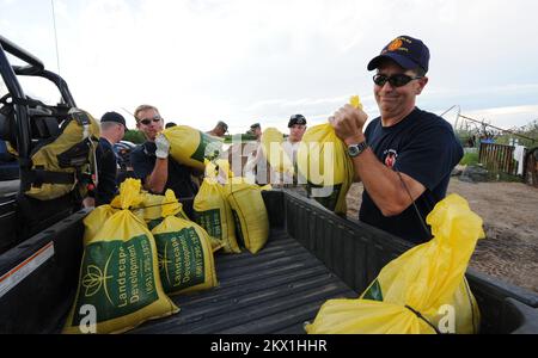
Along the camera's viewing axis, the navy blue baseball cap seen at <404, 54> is 131 centimetres out.
